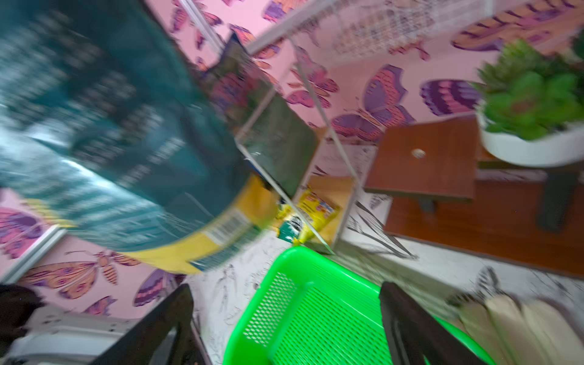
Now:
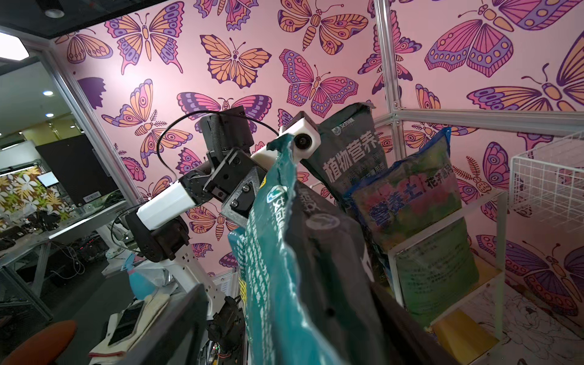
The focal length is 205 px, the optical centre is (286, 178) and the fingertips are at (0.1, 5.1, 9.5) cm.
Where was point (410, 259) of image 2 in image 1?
[254, 141]
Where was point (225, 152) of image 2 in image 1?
out of view
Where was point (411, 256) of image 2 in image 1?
[253, 138]
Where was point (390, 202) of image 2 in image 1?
[217, 107]
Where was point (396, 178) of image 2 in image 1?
[209, 83]
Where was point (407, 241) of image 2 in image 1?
[243, 128]
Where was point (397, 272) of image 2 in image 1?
[252, 156]
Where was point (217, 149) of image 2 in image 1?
out of view
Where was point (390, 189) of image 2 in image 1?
[211, 95]
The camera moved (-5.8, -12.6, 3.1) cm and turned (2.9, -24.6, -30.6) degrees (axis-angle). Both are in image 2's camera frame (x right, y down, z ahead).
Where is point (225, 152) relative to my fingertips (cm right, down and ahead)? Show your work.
Same point in image 1: out of view, so can't triangulate
Estimated depth ≈ 29.0 cm
Right of the camera ≈ -8.6 cm
Down from the camera ≈ -3.5 cm
Offset = (right, down, depth) - fingertips = (-8.6, -3.5, 29.0) - (0.1, 5.1, 9.5) = (-8.7, -8.6, 19.5) cm
Is that point where the fingertips would close? no
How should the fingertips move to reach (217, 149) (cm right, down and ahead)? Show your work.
Same point in image 1: out of view, so can't triangulate
Estimated depth ≈ 29.2 cm
Right of the camera ≈ -9.8 cm
Down from the camera ≈ -3.9 cm
Offset = (right, down, depth) - fingertips = (-9.8, -3.9, 29.2) - (0.1, 5.1, 9.5) = (-9.9, -9.0, 19.7) cm
Is that point where the fingertips would close? no
